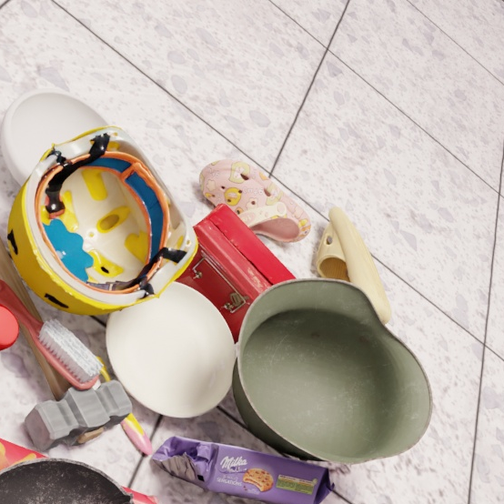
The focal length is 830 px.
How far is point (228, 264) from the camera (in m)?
1.073
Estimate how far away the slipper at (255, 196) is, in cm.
127.2
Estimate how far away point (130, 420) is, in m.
0.993
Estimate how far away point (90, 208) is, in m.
0.910
